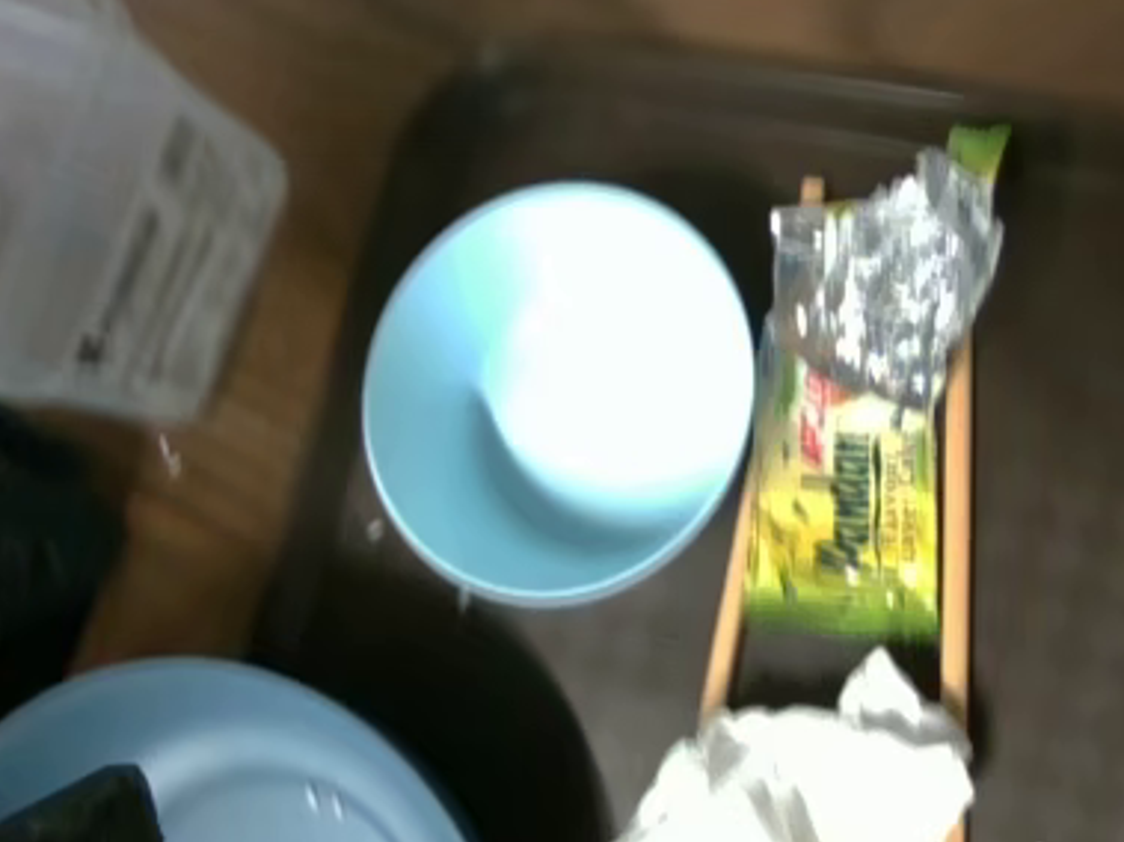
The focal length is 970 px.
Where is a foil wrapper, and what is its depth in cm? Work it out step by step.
Pixel: (888, 256)
Opposite edges: (824, 374), (927, 151)
Size in the image = √((927 - 824)² + (374 - 151)²) = 246 px
Physical size ≈ 6.7 cm
Depth = focal length · physical size / size in the image = 970 · 6.7 / 246 = 26.4 cm
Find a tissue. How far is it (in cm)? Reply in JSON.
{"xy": [802, 804], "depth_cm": 26.6}
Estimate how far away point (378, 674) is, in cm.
32.8
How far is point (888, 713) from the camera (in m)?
0.264
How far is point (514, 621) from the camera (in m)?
0.317
